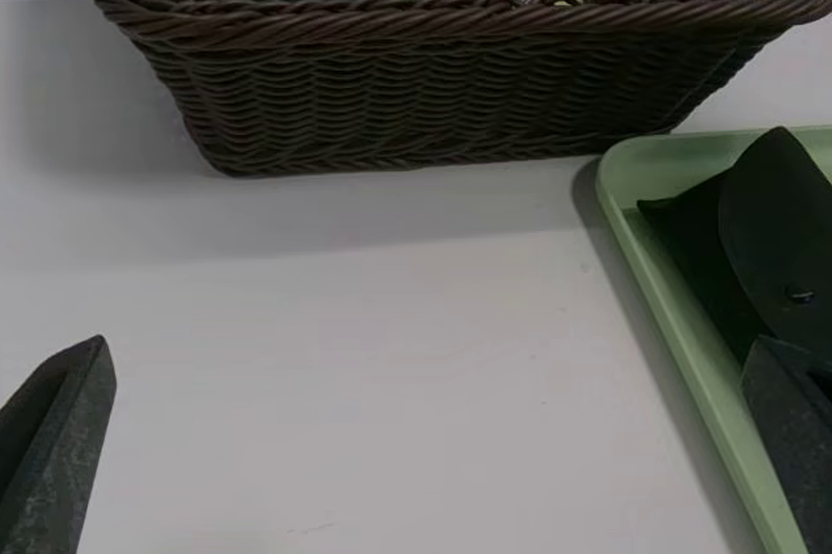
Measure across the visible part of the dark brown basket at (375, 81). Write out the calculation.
True span ≈ 24.5 cm
Edges: (138, 47), (761, 47)
Apparent span = 761 − 138 = 623 px
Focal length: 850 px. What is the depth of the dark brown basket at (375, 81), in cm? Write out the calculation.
Depth = focal length × true span / apparent span = 850 × 24.5 / 623 = 33.4 cm
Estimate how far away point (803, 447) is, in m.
0.10
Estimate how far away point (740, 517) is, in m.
0.30
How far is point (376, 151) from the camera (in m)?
0.38
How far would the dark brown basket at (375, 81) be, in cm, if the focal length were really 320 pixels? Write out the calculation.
Depth = focal length × true span / apparent span = 320 × 24.5 / 623 = 12.6 cm
